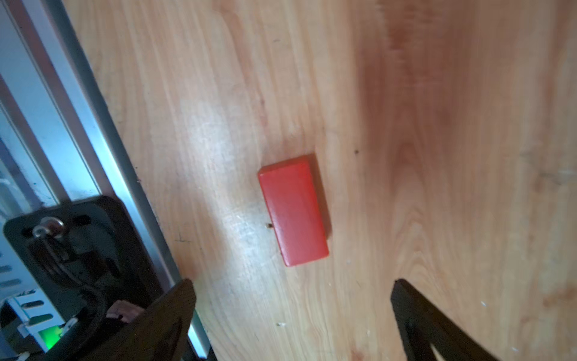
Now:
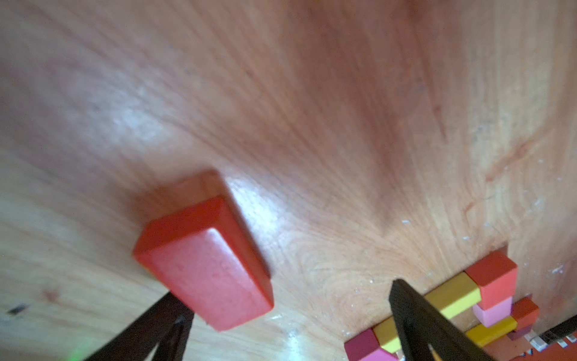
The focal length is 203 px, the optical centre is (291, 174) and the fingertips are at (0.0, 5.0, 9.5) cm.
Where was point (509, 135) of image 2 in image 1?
[566, 278]
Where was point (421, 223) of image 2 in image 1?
[492, 313]
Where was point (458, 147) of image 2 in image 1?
[533, 266]
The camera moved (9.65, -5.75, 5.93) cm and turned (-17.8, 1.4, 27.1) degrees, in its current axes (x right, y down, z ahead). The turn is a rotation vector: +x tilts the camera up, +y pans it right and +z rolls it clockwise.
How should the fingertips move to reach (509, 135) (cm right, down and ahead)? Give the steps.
In image 1: (566, 278)
Lens distortion: small, but non-square pixels can throw off triangulation
Depth ≈ 9.7 cm
Right of the camera = (x − centre x) × depth / focal length = (509 − 291) × 9.7 / 203 = 10.4 cm
Down from the camera = (y − centre y) × depth / focal length = (135 − 174) × 9.7 / 203 = -1.9 cm
Offset = (right, down, depth) − fingertips = (10.4, -1.9, 9.7) − (0.0, 5.0, 9.5) = (10.4, -6.9, 0.2) cm
Between the fingers? no
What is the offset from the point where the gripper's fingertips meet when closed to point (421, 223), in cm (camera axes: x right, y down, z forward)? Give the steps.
In image 1: (492, 313)
Lens distortion: small, but non-square pixels can throw off triangulation
Depth ≈ 11.6 cm
Right of the camera ≈ 7.5 cm
Down from the camera ≈ 2.6 cm
Offset = (right, down, depth) − fingertips = (7.5, 2.6, 11.6) − (0.0, 5.0, 9.5) = (7.5, -2.4, 2.1) cm
Between the fingers? no
